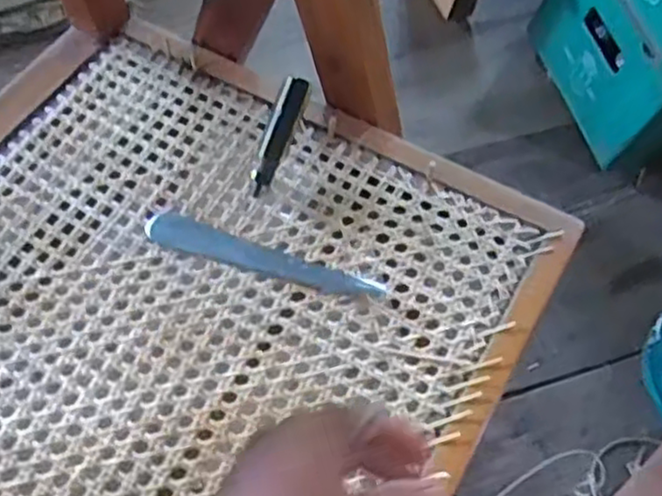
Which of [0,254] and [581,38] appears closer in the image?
[0,254]

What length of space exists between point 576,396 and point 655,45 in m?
0.503

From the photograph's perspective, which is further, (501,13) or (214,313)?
(501,13)

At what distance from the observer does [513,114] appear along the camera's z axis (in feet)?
4.082

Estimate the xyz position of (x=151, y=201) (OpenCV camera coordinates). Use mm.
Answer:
(-142, -37, 544)

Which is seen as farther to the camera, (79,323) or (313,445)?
(79,323)

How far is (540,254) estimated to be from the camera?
0.546 meters

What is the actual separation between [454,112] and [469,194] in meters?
0.719

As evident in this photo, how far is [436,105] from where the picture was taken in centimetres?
125.0

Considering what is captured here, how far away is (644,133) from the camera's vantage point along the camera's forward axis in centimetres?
113.1

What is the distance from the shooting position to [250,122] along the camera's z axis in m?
0.588

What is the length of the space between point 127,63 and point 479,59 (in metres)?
0.814

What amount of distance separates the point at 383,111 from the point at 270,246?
159 mm

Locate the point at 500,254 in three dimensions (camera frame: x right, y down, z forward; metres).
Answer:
(0.127, 0.005, 0.545)

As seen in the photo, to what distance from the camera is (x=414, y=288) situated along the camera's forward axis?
526mm

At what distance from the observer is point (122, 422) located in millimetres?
457

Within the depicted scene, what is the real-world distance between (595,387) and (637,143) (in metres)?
0.396

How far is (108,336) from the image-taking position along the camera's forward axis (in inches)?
19.12

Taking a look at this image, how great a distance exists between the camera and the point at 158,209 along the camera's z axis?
541 millimetres

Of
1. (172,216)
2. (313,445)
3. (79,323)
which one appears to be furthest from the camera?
(172,216)

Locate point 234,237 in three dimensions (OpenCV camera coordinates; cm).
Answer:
(-7.5, -0.8, 53.5)

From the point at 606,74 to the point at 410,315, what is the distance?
30.88 inches

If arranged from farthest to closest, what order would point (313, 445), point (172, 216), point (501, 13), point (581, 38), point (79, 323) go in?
point (501, 13) → point (581, 38) → point (172, 216) → point (79, 323) → point (313, 445)
